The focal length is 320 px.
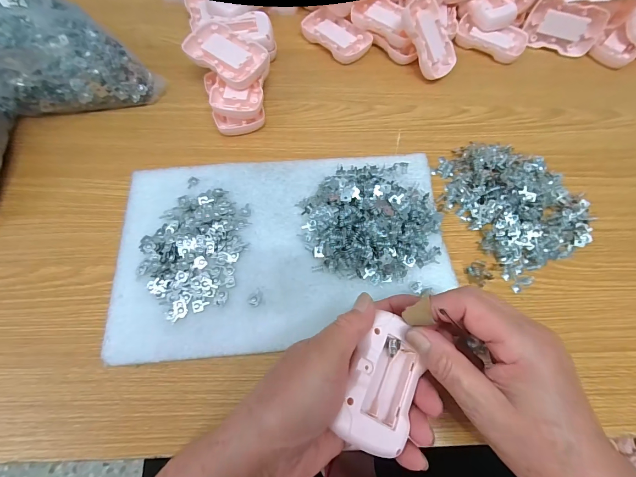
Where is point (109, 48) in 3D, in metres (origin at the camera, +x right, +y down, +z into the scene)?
(-0.214, -0.195, 0.333)

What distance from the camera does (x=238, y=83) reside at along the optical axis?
1.129 ft

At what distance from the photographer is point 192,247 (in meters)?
0.300

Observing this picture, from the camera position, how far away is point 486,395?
0.622 feet

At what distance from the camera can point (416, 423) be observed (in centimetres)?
20.6

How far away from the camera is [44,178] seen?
1.105 ft

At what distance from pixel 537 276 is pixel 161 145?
410 millimetres

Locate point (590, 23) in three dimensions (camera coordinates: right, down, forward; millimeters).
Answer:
(348, -275, 415)

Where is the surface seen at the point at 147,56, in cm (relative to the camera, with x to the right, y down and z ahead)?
(-21.4, -22.9, 40.8)

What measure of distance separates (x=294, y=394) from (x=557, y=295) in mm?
275

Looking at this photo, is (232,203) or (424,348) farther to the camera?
(232,203)

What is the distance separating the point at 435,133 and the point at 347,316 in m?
0.267

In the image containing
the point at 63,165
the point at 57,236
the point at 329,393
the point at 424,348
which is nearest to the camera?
the point at 329,393

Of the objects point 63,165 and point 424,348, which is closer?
point 424,348

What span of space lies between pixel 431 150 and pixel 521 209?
0.112m

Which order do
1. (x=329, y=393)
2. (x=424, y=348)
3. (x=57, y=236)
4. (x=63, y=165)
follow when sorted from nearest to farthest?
(x=329, y=393), (x=424, y=348), (x=57, y=236), (x=63, y=165)

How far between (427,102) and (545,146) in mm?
145

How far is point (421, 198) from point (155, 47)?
386 millimetres

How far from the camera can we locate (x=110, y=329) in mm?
275

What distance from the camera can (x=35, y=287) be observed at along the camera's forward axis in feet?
0.970

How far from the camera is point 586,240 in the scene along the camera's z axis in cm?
32.0

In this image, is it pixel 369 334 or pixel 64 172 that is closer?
pixel 369 334

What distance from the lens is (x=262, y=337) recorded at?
0.889ft
